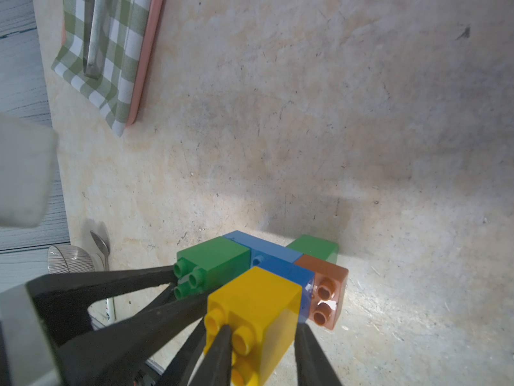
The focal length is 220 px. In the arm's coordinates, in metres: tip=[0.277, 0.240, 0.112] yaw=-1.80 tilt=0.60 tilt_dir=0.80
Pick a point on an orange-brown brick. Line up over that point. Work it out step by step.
Orange-brown brick: at (330, 274)
Going straight down, the gripper lands at: (269, 328)
Gap right in the image ≈ 0.015 m
Gap up in the image ≈ 0.011 m
Image right, in the arm's axes = (cos(yaw), sin(yaw)) = (cos(-1.80), sin(-1.80)) = (-0.227, -0.974)
Image up, in the arm's axes = (-sin(yaw), cos(yaw)) = (0.974, -0.227)
Move = gap right * image right + gap up * image up = 0.015 * (-0.227, -0.974) + 0.011 * (0.974, -0.227) = (0.007, -0.017) m
Target = tip + move = (0.277, 0.240) + (0.007, -0.017) = (0.284, 0.223) m
Length of the move = sqrt(0.007^2 + (-0.017)^2) = 0.018 m
Lined up already (within 0.02 m)? 0.018 < 0.02, so yes
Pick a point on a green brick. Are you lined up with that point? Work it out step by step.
Green brick: at (210, 263)
Going straight down, the gripper lands at: (269, 328)
Gap right in the image ≈ -0.044 m
Gap up in the image ≈ 0.015 m
Image right, in the arm's axes = (cos(yaw), sin(yaw)) = (cos(-1.80), sin(-1.80)) = (-0.227, -0.974)
Image up, in the arm's axes = (-sin(yaw), cos(yaw)) = (0.974, -0.227)
Move = gap right * image right + gap up * image up = -0.044 * (-0.227, -0.974) + 0.015 * (0.974, -0.227) = (0.025, 0.039) m
Target = tip + move = (0.277, 0.240) + (0.025, 0.039) = (0.302, 0.279) m
Length of the move = sqrt(0.025^2 + 0.039^2) = 0.046 m
Lined up (within 0.02 m)? 0.046 >= 0.02, so no
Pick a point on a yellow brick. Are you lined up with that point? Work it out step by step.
Yellow brick: at (257, 303)
Going straight down, the gripper lands at: (269, 328)
Gap right in the image ≈ -0.003 m
Gap up in the image ≈ 0.013 m
Image right, in the arm's axes = (cos(yaw), sin(yaw)) = (cos(-1.80), sin(-1.80)) = (-0.227, -0.974)
Image up, in the arm's axes = (-sin(yaw), cos(yaw)) = (0.974, -0.227)
Move = gap right * image right + gap up * image up = -0.003 * (-0.227, -0.974) + 0.013 * (0.974, -0.227) = (0.013, 0.000) m
Target = tip + move = (0.277, 0.240) + (0.013, 0.000) = (0.290, 0.240) m
Length of the move = sqrt(0.013^2 + 0.000^2) = 0.013 m
Lined up (within 0.02 m)? 0.013 < 0.02, so yes
